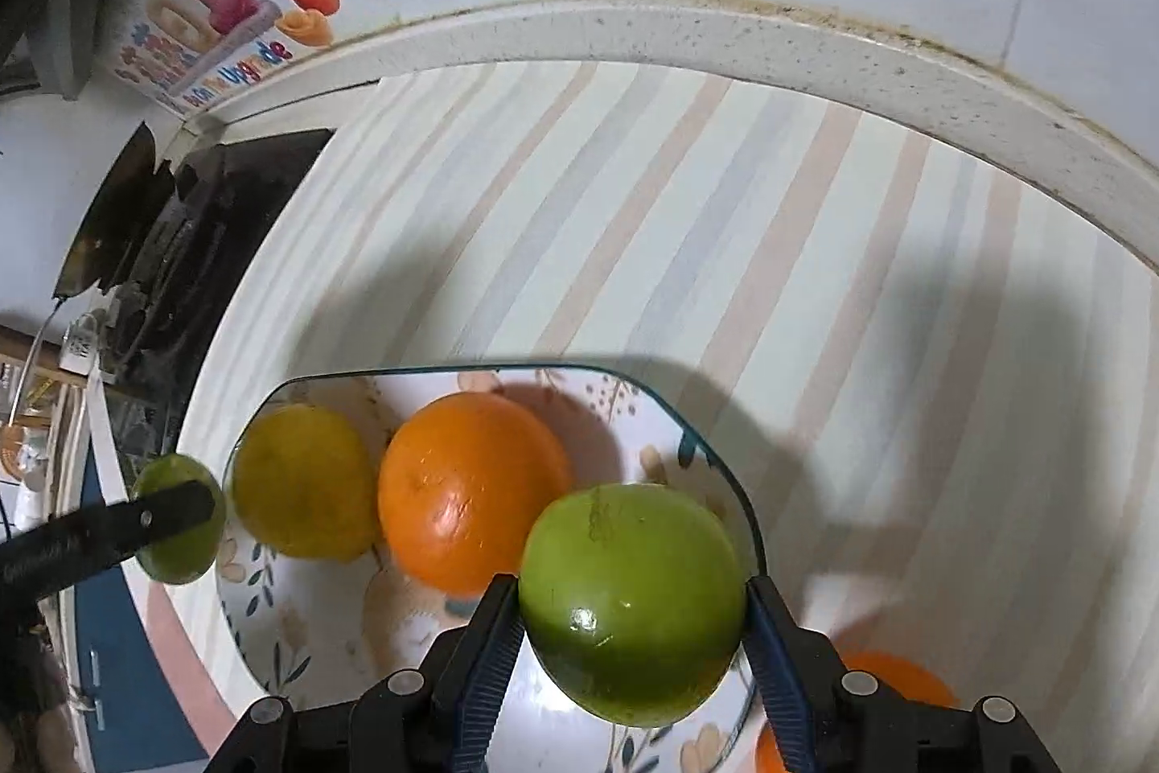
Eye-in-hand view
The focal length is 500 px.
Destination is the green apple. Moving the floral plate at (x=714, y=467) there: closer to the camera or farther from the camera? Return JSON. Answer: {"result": "closer"}
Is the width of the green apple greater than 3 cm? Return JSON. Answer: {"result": true}
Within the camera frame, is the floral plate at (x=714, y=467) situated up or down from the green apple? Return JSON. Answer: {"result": "up"}
